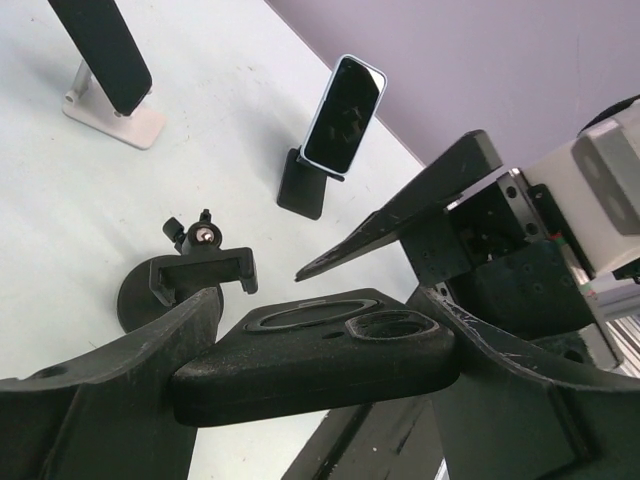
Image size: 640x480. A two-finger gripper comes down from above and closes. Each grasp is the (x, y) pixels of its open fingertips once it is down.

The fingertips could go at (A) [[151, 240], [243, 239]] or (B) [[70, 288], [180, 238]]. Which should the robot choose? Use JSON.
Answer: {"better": "A", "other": "finger_hits_object"}

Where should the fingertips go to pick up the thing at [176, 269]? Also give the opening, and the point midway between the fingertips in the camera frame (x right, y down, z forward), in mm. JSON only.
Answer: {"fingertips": [[196, 294], [207, 211]], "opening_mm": 73, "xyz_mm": [-96, 6, 308]}

